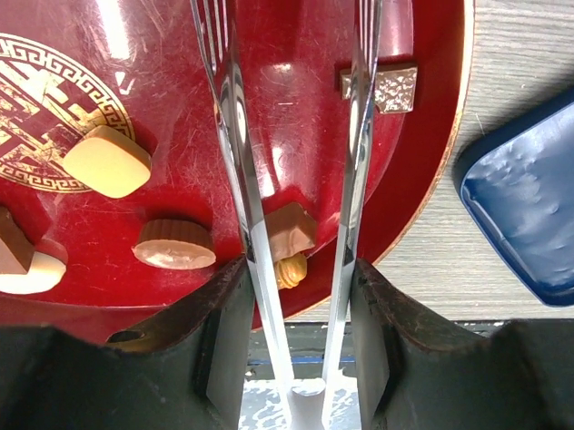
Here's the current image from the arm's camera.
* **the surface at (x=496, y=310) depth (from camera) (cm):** 29.2
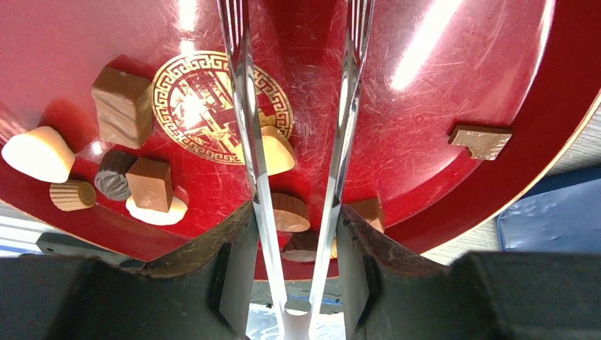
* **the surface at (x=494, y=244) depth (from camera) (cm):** 23.9
